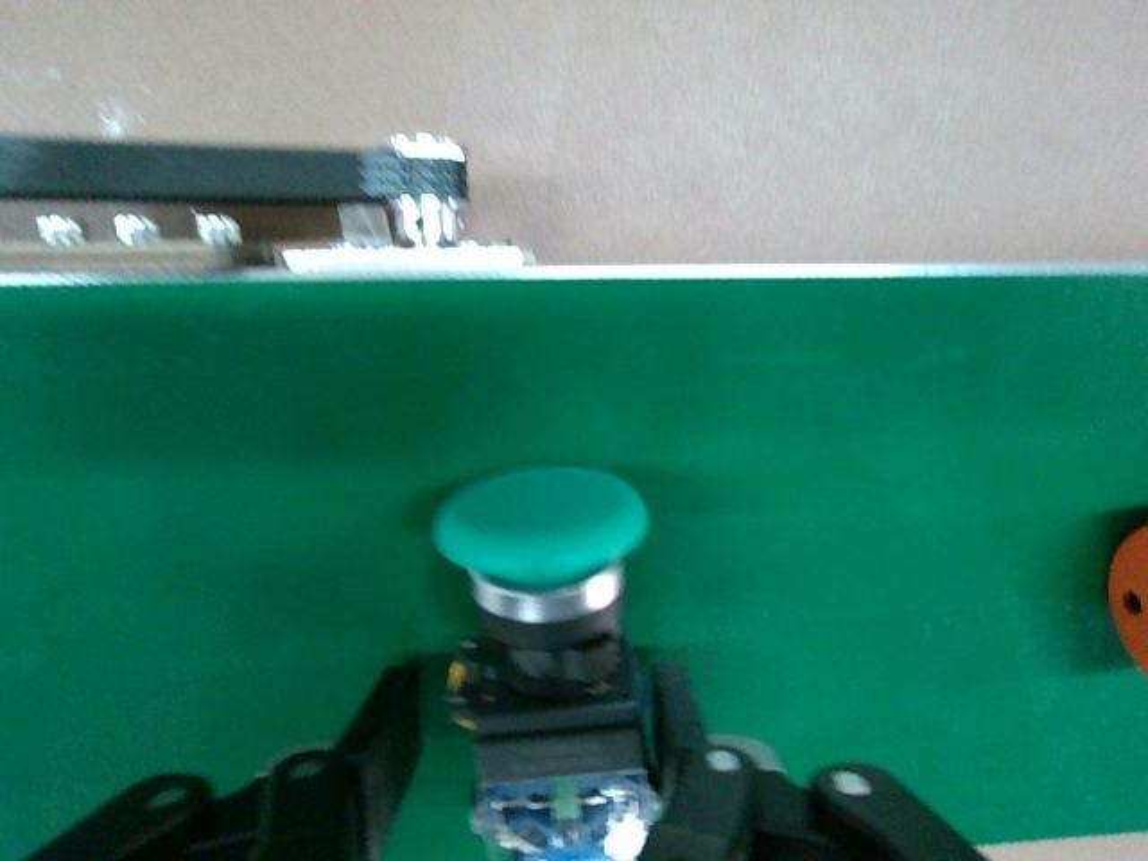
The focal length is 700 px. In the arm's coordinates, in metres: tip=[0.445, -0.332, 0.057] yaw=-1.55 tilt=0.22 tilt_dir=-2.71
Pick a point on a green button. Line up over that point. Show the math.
Green button: at (544, 528)
Where the gripper would land: (535, 701)
Gap right in the image: about 0.003 m
Gap up in the image: about 0.054 m
Image right, in the arm's axes = (cos(yaw), sin(yaw)) = (cos(-1.55), sin(-1.55)) = (0.021, -1.000)
Image up, in the arm's axes = (-sin(yaw), cos(yaw)) = (1.000, 0.021)
Move = gap right * image right + gap up * image up = 0.003 * (0.021, -1.000) + 0.054 * (1.000, 0.021) = (0.054, -0.002) m
Target = tip + move = (0.445, -0.332) + (0.054, -0.002) = (0.499, -0.334) m
Length of the move = sqrt(0.054^2 + (-0.002)^2) = 0.054 m
Lined up already (within 0.02 m)? 0.054 >= 0.02, so no
